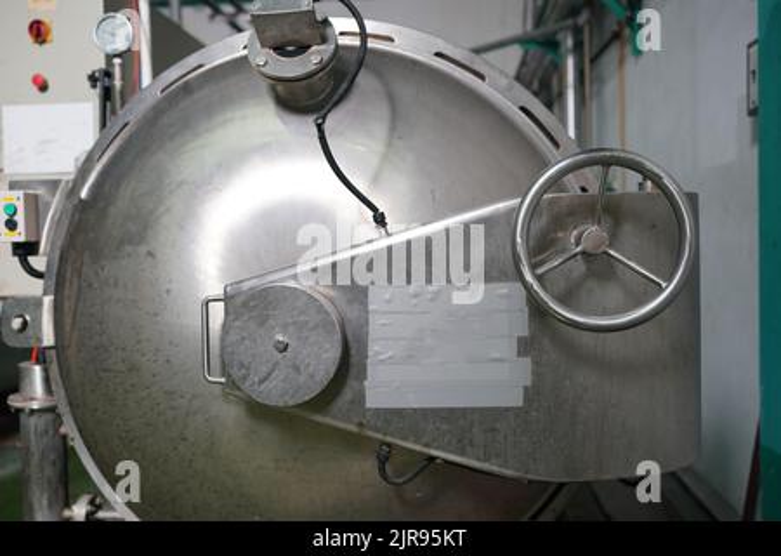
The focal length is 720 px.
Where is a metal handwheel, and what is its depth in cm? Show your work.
Pixel: (603, 240)
Endpoints: (535, 301), (672, 179)
Apparent span = sqrt((672 - 535)^2 + (301 - 179)^2) = 183 px
True span ≈ 35.6 cm
Depth = focal length * true span / apparent span = 720 * 35.6 / 183 = 140.1 cm
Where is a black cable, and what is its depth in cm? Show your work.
Pixel: (398, 478)
Endpoints: (377, 463), (422, 471)
Apparent span = sqrt((422 - 377)^2 + (471 - 463)^2) = 46 px
True span ≈ 10.1 cm
Depth = focal length * true span / apparent span = 720 * 10.1 / 46 = 158.1 cm
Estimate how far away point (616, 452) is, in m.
1.52
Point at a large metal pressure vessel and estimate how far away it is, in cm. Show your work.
Pixel: (243, 223)
Endpoints: (108, 489), (426, 35)
Apparent span = sqrt((426 - 108)^2 + (489 - 35)^2) = 554 px
True span ≈ 127.0 cm
Depth = focal length * true span / apparent span = 720 * 127.0 / 554 = 165.1 cm
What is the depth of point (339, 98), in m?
1.62
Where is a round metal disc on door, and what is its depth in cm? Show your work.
Pixel: (282, 344)
Endpoints: (223, 355), (342, 332)
Apparent span = sqrt((342 - 223)^2 + (355 - 332)^2) = 121 px
True span ≈ 25.1 cm
Depth = focal length * true span / apparent span = 720 * 25.1 / 121 = 149.4 cm
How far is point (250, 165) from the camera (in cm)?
163.3
